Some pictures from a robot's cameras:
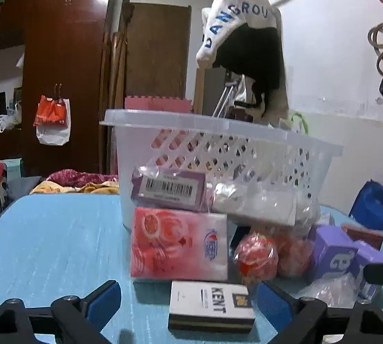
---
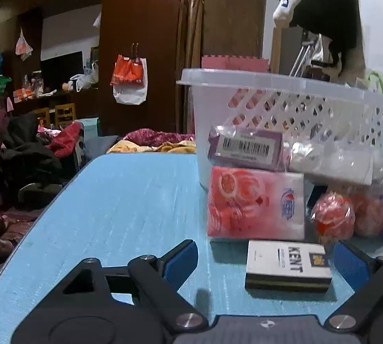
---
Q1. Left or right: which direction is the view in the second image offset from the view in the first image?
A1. left

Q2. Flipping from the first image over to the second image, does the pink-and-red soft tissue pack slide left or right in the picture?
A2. right

